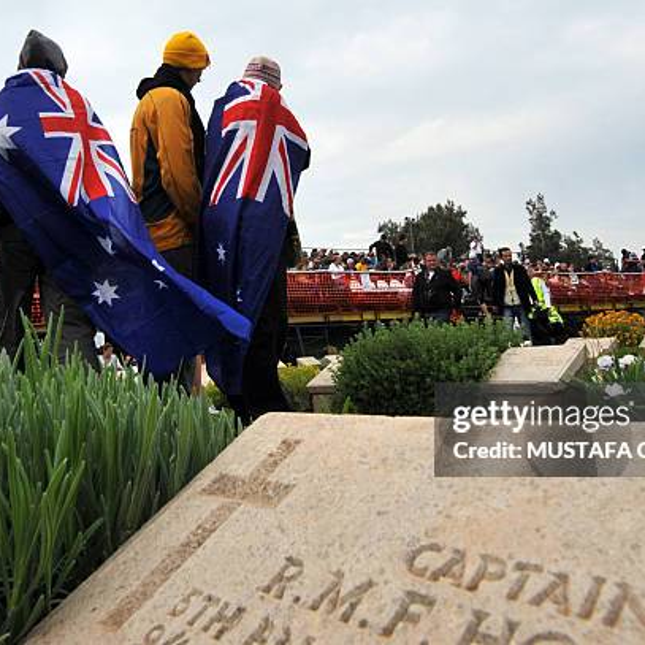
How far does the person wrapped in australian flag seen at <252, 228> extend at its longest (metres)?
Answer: 1.52 m.
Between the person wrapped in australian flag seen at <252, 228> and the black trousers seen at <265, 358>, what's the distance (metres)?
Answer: 0.55 m.
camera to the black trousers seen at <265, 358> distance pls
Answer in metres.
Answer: 4.34 m.
